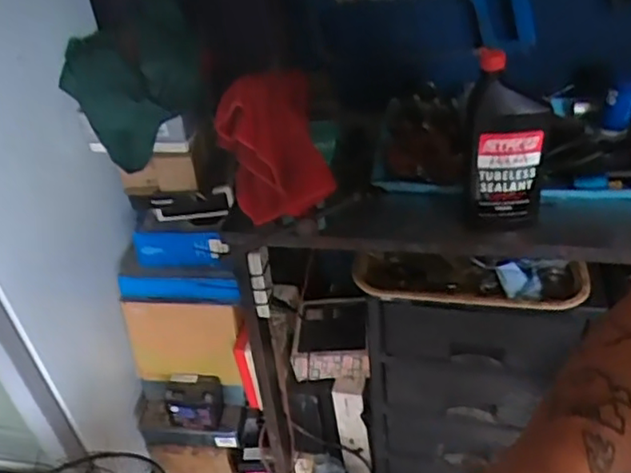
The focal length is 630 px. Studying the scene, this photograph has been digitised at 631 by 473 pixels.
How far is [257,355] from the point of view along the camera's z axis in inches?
50.61

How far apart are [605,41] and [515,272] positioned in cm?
43.9

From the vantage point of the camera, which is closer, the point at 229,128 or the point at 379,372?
the point at 229,128

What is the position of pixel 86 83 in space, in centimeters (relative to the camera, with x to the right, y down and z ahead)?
(-37.7, -25.2, 101.6)

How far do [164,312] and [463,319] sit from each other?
628mm

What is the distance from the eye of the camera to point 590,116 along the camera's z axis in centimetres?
113.5

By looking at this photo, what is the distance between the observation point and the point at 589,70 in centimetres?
110.9

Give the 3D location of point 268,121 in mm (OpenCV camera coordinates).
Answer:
(-62, -149, 812)

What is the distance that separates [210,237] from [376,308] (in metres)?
0.42

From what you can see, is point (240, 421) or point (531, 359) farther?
point (240, 421)

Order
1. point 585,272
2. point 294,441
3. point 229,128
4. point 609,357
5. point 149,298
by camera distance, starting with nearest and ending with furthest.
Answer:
point 609,357 → point 229,128 → point 585,272 → point 149,298 → point 294,441

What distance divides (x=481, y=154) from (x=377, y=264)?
0.921ft

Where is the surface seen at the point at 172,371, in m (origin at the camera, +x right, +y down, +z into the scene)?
(-0.330, 0.311, 1.430)

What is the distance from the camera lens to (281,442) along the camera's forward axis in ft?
4.34

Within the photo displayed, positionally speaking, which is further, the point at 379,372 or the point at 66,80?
the point at 379,372

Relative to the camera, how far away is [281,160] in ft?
2.58

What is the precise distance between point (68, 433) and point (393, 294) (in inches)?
26.24

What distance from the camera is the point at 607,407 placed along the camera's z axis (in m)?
0.31

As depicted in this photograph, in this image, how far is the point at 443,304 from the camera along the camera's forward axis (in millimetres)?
1002

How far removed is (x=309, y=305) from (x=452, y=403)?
39.1 cm

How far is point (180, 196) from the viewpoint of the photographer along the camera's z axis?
48.20 inches

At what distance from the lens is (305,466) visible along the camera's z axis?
4.876ft

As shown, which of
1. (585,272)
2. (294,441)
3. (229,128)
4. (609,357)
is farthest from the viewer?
(294,441)
